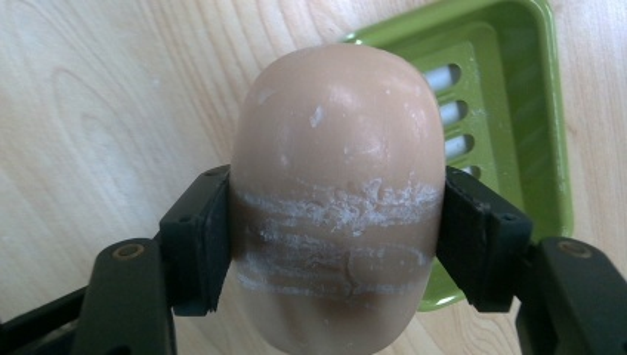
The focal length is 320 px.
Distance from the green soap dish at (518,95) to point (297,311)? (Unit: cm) 13.5 cm.
